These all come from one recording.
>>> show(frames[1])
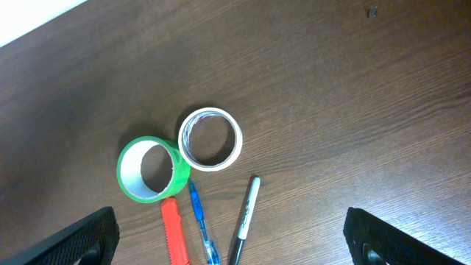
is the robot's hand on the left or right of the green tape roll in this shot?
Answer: Right
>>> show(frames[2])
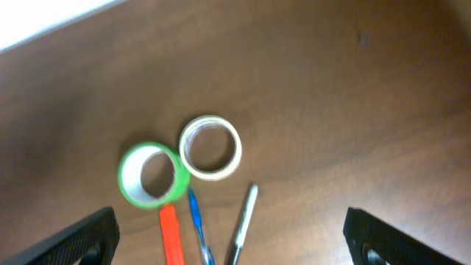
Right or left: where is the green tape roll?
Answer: Left
